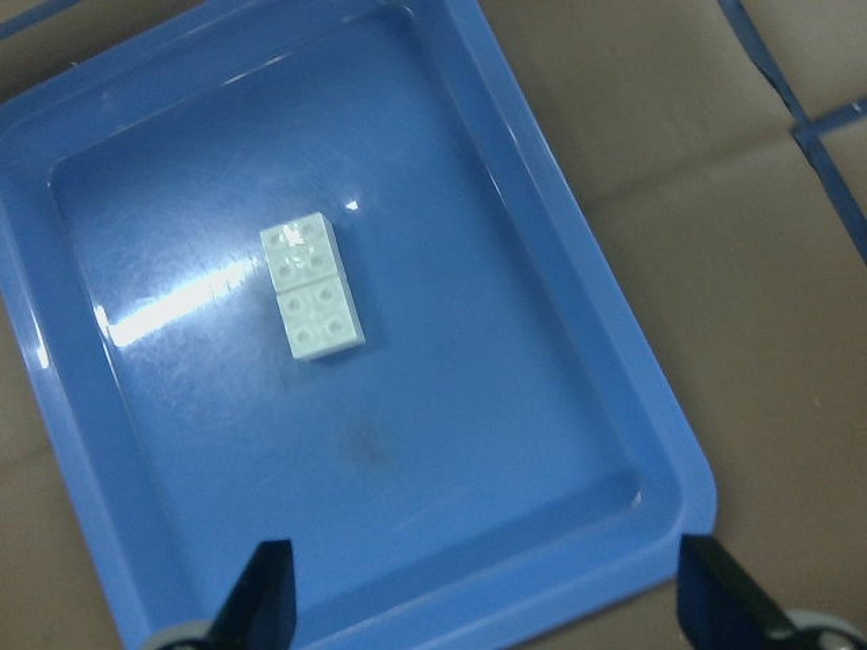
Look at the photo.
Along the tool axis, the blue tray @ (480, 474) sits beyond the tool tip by 13.7 cm.
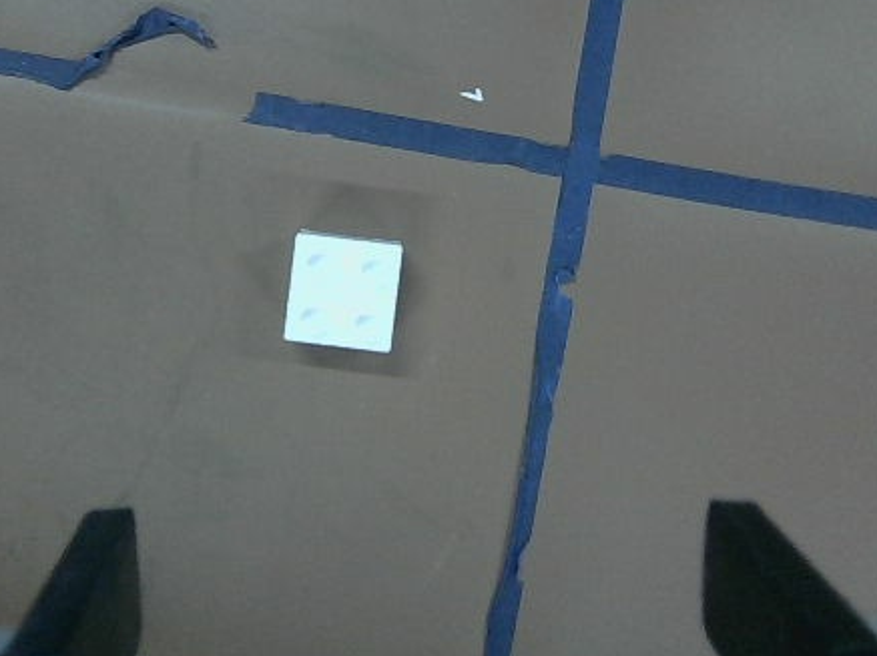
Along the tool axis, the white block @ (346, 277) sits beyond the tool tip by 11.7 cm.
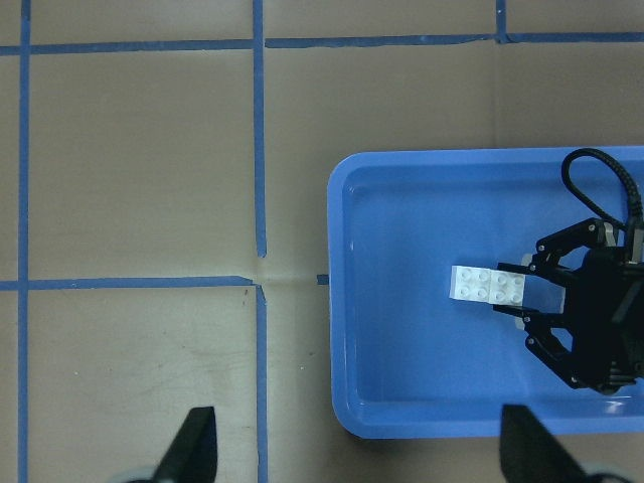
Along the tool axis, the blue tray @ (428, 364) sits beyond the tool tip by 29.2 cm.
